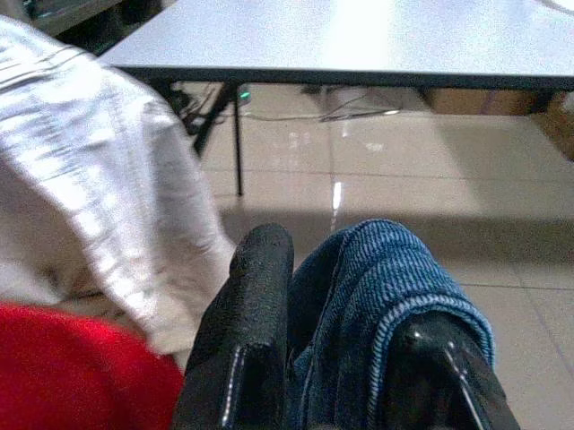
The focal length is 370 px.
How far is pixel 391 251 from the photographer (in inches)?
3.01

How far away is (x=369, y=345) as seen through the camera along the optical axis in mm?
61

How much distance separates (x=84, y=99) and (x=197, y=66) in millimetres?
258

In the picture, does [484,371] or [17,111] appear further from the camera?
[17,111]

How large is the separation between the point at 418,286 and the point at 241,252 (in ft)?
0.13

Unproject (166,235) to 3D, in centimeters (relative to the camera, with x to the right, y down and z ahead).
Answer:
(-12.2, 1.9, 36.1)

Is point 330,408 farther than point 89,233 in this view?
No

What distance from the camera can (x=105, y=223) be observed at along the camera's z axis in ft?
0.78

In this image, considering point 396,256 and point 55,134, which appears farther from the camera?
point 55,134

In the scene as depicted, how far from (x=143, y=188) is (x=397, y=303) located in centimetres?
25.7

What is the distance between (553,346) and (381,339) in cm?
110.1

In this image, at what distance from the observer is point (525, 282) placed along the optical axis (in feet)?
3.42

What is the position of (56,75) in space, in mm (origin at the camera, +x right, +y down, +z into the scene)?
(-133, -79, 207)

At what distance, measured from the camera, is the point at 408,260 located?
7.2 cm

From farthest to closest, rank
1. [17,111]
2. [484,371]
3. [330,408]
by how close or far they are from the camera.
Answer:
[17,111]
[330,408]
[484,371]

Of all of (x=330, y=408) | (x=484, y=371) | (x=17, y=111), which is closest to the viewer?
(x=484, y=371)

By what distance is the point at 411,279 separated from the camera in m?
0.07

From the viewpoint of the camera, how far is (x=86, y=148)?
22.7 centimetres

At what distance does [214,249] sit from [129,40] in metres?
0.35

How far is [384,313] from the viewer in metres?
0.06

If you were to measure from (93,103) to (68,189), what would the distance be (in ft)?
0.18

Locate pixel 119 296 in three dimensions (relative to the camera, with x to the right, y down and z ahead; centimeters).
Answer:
(-11.2, 5.3, 24.1)

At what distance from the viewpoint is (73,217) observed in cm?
21.5
